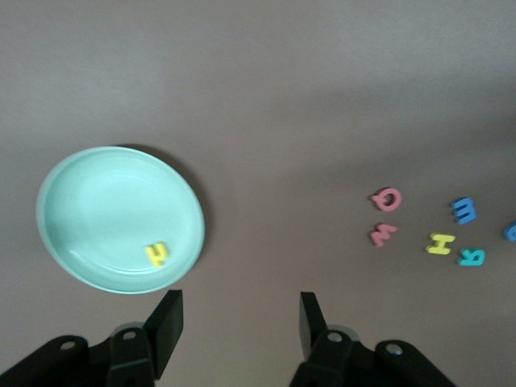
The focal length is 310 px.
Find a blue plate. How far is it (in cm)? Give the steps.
Position in the image: (121, 221)
Edge pixels: (37, 220), (202, 220)
Size in pixels = 202 − 37 = 165 px
Real size ≈ 19.9 cm
Depth = focal length × real size ÷ size in pixels = 310 × 19.9 ÷ 165 = 37.4 cm
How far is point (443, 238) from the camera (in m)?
0.442
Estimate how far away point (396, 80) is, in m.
0.377
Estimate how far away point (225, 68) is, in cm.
36.2
